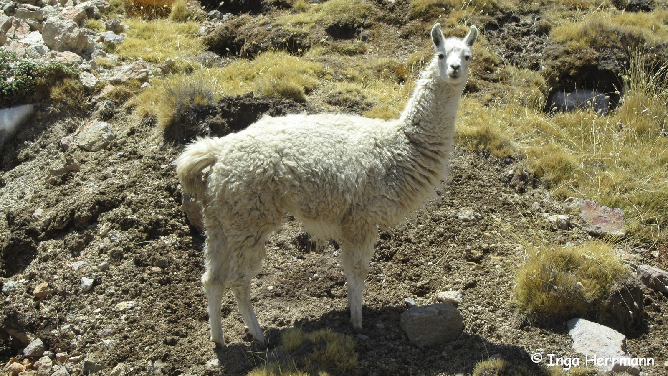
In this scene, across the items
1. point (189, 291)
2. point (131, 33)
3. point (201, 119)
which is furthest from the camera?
point (131, 33)

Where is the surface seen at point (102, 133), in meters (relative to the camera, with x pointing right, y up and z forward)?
(-3.85, 0.91, 8.63)

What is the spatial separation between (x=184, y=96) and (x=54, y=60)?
10.4ft

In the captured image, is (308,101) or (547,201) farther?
(308,101)

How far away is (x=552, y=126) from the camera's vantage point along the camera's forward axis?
30.1ft

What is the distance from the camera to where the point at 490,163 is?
8.26 meters

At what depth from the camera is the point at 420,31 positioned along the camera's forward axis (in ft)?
39.5

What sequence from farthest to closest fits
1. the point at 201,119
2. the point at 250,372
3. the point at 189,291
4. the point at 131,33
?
1. the point at 131,33
2. the point at 201,119
3. the point at 189,291
4. the point at 250,372

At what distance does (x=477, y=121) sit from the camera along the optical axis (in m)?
8.96

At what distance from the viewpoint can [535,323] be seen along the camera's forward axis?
566cm

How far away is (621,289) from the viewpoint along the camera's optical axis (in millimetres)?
5637

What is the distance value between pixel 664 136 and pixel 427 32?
17.7ft

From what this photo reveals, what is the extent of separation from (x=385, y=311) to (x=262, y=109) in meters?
3.96

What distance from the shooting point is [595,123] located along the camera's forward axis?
915cm

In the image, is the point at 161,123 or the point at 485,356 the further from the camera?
the point at 161,123

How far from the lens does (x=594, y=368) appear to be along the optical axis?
4922mm

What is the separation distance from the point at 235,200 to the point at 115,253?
2.59 metres

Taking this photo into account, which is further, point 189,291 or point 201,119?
point 201,119

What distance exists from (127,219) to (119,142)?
193cm

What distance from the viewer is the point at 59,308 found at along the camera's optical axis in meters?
6.40

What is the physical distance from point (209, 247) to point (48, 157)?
4580 mm

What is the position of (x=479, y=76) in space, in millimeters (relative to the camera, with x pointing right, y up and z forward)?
(3003, 2305, 10703)

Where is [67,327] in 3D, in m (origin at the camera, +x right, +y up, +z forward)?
(-3.18, -1.66, 6.17)
